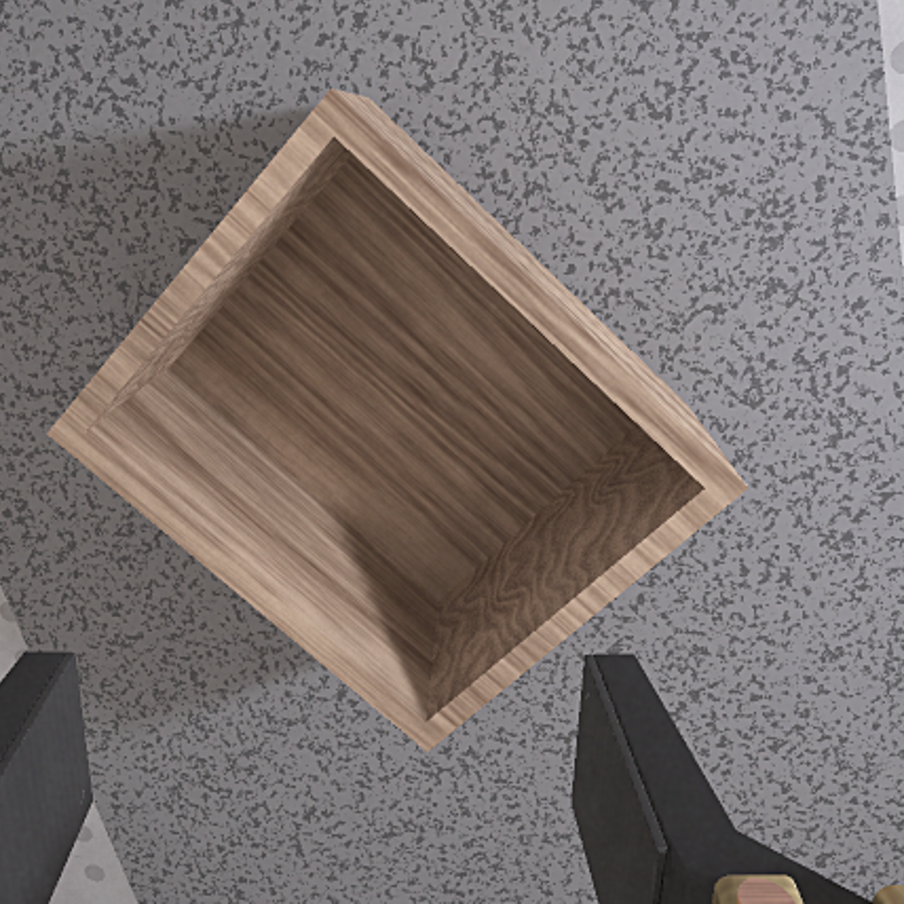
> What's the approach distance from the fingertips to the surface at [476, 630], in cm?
10.7 centimeters.
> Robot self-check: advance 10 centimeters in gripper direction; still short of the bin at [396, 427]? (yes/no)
Yes.
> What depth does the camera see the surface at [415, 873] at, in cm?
30.7 centimeters.
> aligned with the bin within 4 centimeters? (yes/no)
Yes.
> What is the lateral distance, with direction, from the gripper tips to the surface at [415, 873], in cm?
1.7 centimeters to the right.
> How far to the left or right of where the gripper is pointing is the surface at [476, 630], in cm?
3.2 centimeters to the right.
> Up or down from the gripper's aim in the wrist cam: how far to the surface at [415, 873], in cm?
18.3 centimeters down.
